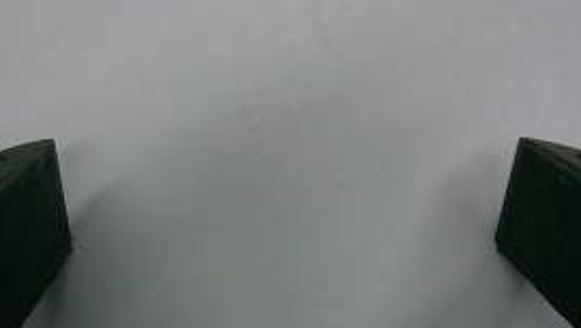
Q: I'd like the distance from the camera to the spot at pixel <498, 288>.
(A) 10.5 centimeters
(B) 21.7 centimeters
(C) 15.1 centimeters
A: (A) 10.5 centimeters
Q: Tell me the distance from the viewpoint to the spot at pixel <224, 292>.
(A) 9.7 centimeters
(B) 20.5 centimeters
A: (A) 9.7 centimeters
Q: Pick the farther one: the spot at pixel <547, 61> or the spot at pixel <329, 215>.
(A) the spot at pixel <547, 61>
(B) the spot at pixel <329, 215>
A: (A) the spot at pixel <547, 61>
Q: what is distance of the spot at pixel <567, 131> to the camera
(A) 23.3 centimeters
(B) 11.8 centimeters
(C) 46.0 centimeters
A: (B) 11.8 centimeters
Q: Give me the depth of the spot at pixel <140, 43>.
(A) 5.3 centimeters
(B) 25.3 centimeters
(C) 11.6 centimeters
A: (C) 11.6 centimeters
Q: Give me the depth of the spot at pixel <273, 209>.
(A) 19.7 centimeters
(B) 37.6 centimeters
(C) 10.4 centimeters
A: (C) 10.4 centimeters
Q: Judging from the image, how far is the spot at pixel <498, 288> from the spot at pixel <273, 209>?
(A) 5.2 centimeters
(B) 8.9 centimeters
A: (A) 5.2 centimeters
